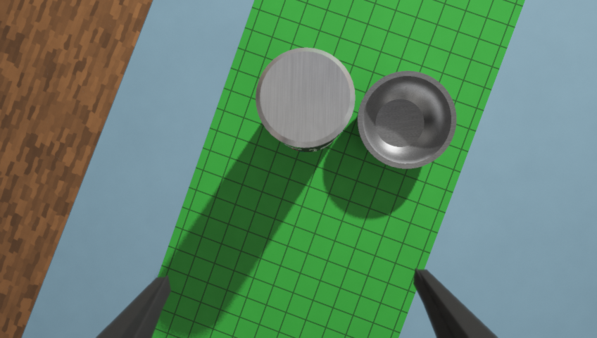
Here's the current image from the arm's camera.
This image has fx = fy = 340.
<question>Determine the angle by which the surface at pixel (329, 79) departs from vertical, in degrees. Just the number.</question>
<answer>90</answer>
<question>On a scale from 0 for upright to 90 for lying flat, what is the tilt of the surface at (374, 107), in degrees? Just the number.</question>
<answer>50</answer>
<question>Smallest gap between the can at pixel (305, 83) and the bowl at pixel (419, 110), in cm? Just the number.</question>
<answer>1.2</answer>
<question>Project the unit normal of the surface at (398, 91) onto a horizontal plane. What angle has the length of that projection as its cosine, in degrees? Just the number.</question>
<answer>48</answer>
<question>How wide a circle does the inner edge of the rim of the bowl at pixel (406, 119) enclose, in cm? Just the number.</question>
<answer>8.3</answer>
